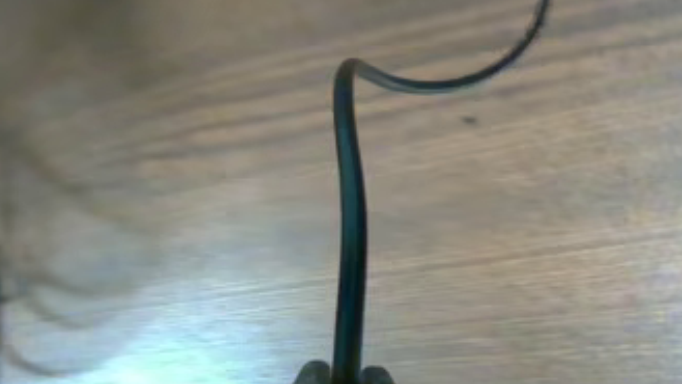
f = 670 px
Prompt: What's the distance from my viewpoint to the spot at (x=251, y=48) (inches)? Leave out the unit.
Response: 12.0

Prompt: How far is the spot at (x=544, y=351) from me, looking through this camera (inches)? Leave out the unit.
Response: 11.4

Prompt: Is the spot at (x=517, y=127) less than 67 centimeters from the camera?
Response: Yep

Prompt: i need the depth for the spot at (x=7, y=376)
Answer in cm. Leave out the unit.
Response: 40.3

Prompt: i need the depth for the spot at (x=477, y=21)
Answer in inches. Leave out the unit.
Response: 10.6

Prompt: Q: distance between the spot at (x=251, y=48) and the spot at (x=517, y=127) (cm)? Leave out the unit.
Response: 12.3

